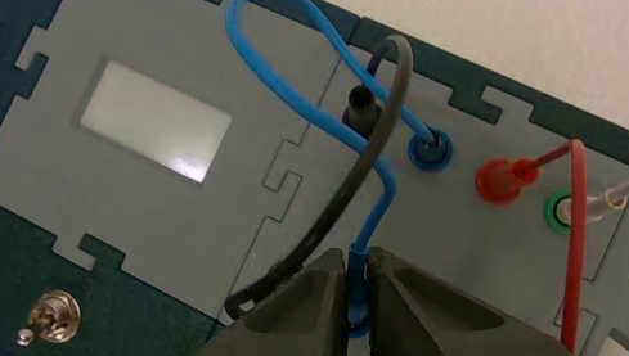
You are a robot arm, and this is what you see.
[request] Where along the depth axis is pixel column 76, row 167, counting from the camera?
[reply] 0.191 m.
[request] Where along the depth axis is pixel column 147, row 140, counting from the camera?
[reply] 0.189 m.
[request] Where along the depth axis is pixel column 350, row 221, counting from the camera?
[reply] 0.177 m.
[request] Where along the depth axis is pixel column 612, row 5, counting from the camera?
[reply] 0.257 m.
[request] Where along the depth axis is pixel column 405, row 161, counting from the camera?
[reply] 0.177 m.
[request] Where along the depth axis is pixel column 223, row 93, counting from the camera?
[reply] 0.186 m.
